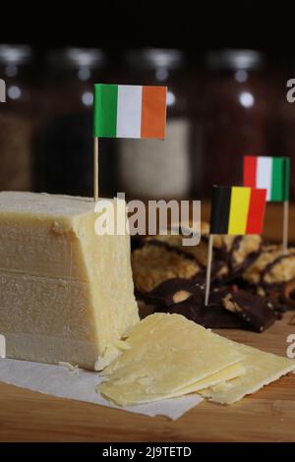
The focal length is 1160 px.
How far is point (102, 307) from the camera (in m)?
0.521
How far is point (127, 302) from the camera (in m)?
0.553
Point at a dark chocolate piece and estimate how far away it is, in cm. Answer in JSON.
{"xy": [204, 312], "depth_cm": 58.1}
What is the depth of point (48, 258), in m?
0.516
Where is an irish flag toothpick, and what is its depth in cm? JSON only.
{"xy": [127, 115], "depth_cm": 53.9}
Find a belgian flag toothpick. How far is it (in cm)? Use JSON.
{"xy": [234, 216], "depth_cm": 57.8}
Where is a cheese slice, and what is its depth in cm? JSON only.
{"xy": [168, 361], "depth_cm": 50.0}
